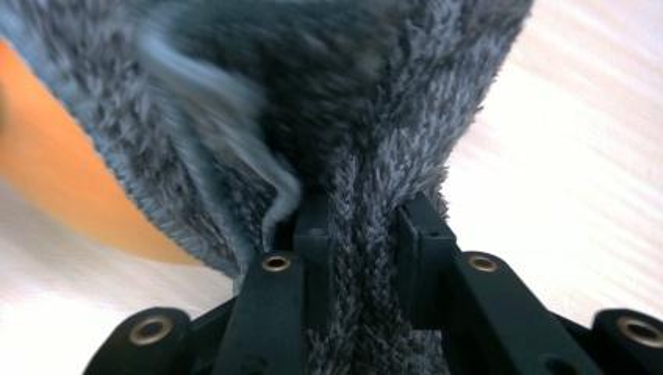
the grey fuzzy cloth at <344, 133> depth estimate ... 8.7 centimetres
